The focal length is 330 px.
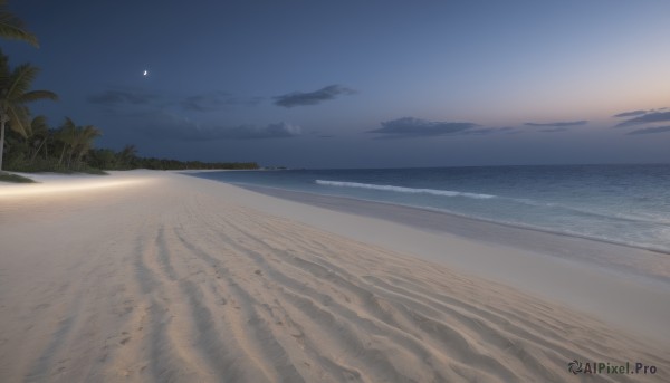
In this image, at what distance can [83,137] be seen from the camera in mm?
40500

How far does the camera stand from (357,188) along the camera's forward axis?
35.5 m

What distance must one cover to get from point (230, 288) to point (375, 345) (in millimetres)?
1799

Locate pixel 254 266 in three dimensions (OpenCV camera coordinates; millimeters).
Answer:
(-1097, 1014, 4430)

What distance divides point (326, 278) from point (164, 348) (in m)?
2.04

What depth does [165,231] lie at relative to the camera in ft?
21.7

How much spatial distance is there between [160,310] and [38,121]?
143ft

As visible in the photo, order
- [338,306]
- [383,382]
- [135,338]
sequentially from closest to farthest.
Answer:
1. [383,382]
2. [135,338]
3. [338,306]

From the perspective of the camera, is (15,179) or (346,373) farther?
(15,179)

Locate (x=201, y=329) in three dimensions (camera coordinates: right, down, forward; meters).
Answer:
(-1.07, 1.11, 2.61)

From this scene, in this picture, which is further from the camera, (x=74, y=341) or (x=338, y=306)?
(x=338, y=306)

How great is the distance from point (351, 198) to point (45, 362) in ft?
68.6

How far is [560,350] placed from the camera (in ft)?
8.96

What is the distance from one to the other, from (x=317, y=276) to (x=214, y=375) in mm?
2132

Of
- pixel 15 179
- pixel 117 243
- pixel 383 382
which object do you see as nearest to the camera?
pixel 383 382

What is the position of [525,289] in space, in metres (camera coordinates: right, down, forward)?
(2.76, 1.42, 4.73)

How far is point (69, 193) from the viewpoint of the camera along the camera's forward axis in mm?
15352

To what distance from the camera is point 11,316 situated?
2779 mm

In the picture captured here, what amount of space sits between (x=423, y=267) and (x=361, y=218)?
668 centimetres

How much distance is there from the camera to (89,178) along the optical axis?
3362 cm

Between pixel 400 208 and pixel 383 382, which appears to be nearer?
pixel 383 382

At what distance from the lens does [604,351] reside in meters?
2.87

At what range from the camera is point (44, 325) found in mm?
2635
